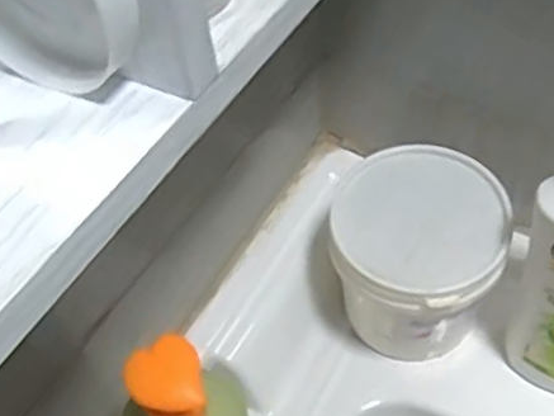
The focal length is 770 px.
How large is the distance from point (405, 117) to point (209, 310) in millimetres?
220

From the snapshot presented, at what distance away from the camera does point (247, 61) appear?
11.58 inches

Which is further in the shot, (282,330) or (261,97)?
(261,97)

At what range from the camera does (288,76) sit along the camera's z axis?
0.658 metres

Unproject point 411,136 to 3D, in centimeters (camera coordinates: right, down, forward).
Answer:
(11.1, -5.9, 62.6)

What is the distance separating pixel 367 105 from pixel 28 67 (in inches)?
15.23

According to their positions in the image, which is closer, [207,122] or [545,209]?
[207,122]

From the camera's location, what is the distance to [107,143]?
0.266m

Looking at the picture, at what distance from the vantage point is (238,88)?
0.292m

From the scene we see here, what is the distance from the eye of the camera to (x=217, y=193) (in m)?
0.683

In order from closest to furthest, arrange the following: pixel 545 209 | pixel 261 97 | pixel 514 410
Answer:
pixel 545 209 < pixel 514 410 < pixel 261 97

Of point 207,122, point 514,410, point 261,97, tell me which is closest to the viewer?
point 207,122

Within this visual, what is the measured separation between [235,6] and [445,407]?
376 millimetres

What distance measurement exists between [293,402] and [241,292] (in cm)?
9.1

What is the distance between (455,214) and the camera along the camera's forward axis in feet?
1.739

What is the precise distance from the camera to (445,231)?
1.719 ft

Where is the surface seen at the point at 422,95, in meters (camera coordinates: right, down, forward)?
(0.116, -0.089, 0.598)

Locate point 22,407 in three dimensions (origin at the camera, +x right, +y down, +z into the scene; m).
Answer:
(-0.172, 0.136, 0.543)

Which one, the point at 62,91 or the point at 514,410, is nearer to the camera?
the point at 62,91

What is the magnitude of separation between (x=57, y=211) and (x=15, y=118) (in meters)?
0.050

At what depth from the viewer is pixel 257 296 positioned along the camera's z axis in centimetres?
59.2

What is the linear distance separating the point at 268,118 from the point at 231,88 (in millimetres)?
395

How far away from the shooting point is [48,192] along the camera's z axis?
0.253m
